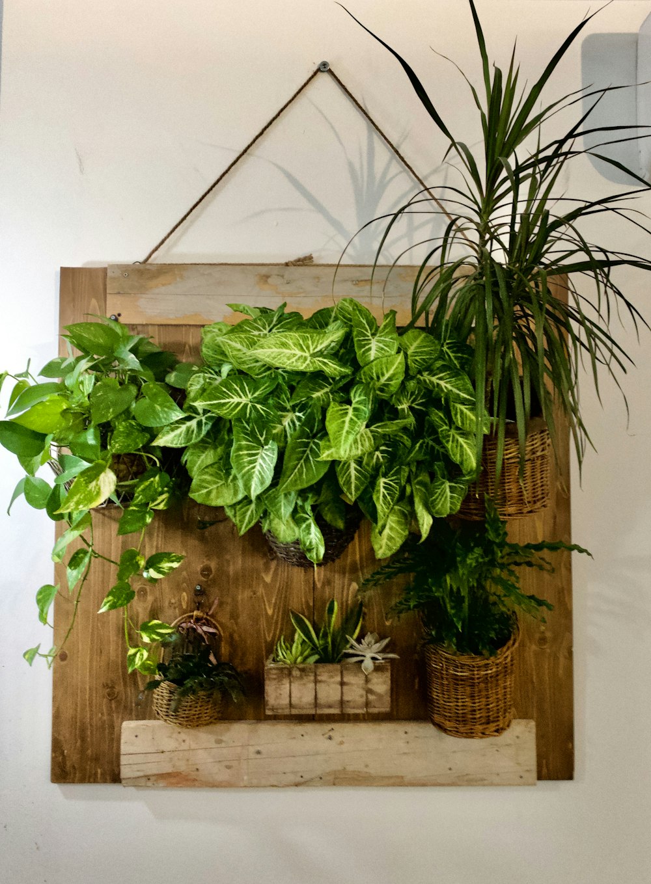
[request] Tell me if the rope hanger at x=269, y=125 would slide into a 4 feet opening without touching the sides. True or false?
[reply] true
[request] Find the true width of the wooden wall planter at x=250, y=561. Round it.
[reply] About 3 feet across.
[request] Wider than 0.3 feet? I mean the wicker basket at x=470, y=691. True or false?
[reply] true
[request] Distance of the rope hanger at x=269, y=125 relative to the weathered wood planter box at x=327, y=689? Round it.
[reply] approx 3 feet
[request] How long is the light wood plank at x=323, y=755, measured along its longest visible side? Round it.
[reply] Roughly 2 feet.
